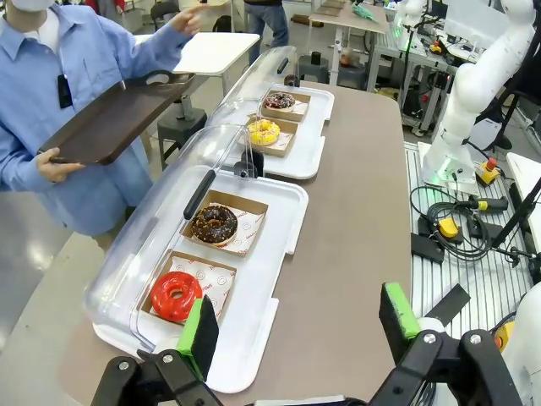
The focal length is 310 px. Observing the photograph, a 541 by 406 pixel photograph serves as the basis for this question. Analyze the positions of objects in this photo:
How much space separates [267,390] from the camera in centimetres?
42.8

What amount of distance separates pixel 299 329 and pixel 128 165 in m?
0.66

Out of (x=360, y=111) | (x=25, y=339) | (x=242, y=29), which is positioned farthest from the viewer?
(x=242, y=29)

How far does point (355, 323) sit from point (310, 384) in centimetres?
13.6

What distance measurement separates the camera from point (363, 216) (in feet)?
2.20

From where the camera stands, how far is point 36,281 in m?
1.39

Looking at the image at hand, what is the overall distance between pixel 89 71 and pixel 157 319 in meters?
0.58

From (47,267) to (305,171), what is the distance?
1.63 meters

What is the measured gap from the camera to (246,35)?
1553 mm

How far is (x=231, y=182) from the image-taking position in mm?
701

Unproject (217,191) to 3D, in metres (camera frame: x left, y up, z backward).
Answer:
(0.111, 0.034, -0.654)

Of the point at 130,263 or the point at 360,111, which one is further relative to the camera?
the point at 360,111

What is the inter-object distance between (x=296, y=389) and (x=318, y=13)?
2461mm

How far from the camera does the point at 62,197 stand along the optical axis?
687 millimetres

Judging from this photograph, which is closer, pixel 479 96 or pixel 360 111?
pixel 479 96

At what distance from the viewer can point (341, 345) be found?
0.48m

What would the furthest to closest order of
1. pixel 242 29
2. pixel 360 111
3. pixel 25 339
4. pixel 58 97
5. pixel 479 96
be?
pixel 242 29
pixel 25 339
pixel 360 111
pixel 479 96
pixel 58 97

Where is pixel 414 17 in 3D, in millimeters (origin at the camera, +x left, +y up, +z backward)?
(-1101, 1436, -1818)

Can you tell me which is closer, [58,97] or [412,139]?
[58,97]

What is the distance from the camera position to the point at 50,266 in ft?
4.78

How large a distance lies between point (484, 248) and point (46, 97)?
3.955ft

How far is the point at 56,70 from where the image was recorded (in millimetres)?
521

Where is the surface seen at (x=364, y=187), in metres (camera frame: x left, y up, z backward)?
(-0.235, 0.049, -0.727)
